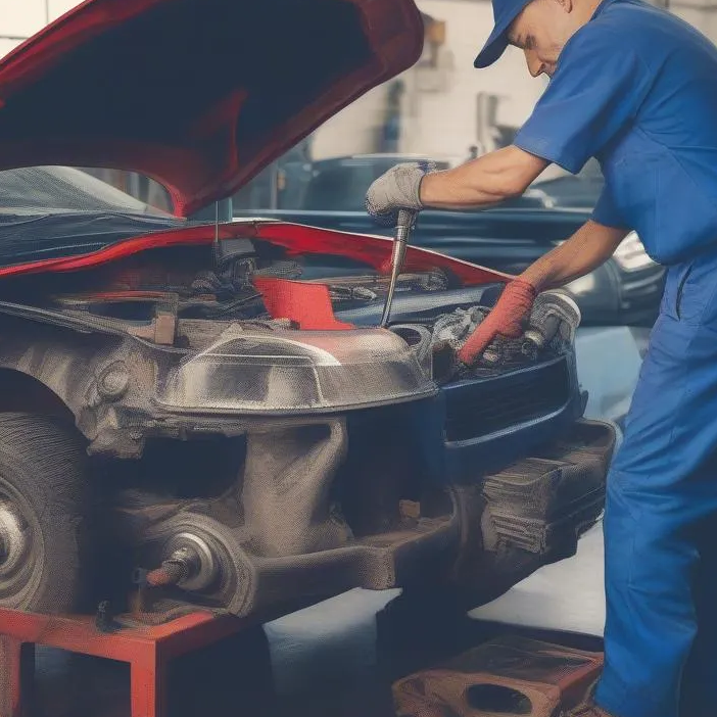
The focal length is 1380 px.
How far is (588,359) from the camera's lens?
15.8ft

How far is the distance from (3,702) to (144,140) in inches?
53.0

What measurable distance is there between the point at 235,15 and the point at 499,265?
233cm

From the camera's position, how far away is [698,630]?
124 inches

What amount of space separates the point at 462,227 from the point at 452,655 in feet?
6.67

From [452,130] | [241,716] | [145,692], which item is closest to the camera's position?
[145,692]

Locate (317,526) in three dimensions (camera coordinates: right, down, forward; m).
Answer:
(-0.08, 0.32, 2.66)

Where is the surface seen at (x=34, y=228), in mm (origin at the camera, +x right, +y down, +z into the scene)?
(-782, -314, 3296)

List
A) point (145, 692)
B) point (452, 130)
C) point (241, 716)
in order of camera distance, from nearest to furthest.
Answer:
1. point (145, 692)
2. point (241, 716)
3. point (452, 130)

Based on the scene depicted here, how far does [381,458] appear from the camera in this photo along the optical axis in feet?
9.53

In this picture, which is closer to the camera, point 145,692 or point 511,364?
point 145,692

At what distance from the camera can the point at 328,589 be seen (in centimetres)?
269

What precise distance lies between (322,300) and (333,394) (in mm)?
392

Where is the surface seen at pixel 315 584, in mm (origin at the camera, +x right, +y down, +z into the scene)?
(-83, 429, 2639)

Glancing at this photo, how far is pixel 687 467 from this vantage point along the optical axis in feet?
9.30

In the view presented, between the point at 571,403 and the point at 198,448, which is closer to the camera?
the point at 198,448

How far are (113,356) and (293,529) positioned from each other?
1.61ft

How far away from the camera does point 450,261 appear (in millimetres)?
3570

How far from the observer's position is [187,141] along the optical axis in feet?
11.0

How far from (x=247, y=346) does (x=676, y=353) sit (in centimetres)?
87

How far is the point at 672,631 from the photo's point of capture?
2.85m

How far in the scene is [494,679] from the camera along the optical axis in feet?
9.94
